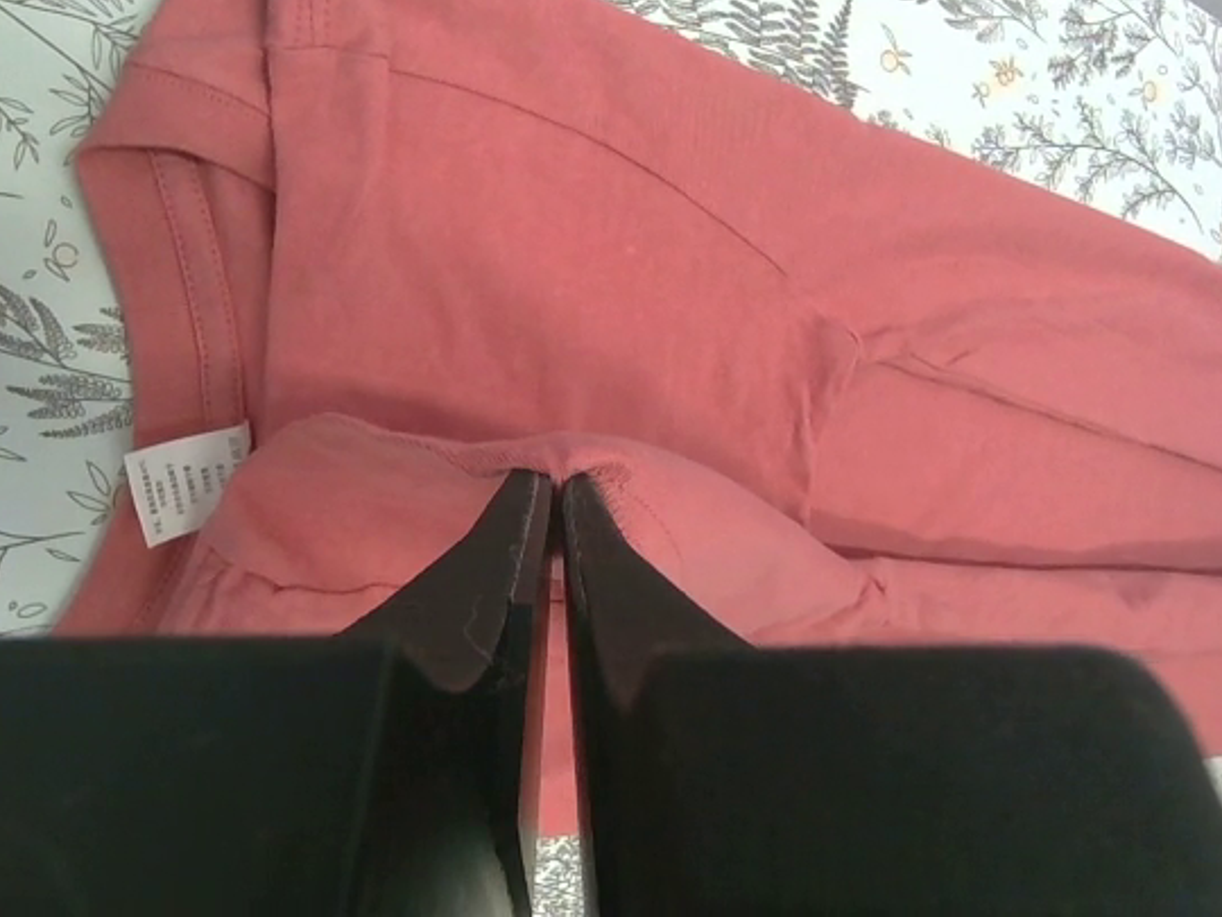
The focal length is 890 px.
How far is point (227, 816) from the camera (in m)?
0.03
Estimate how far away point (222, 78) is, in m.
0.23
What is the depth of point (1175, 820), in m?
0.03
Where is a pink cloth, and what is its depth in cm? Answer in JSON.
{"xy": [906, 397], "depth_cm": 35.3}
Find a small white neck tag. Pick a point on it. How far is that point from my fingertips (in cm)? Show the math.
Where the fingertips would meet: at (551, 489), depth ~ 14.9 cm
Small white neck tag: at (182, 476), depth ~ 23.5 cm
Forward = object depth - fingertip depth = 23.5 - 14.9 = 8.6 cm
Right of the fingertips ~ -9.9 cm
Down from the fingertips ~ 0.7 cm
Straight-line distance = sqrt(forward**2 + right**2 + down**2) = sqrt(8.6**2 + (-9.9)**2 + 0.7**2) = 13.1 cm
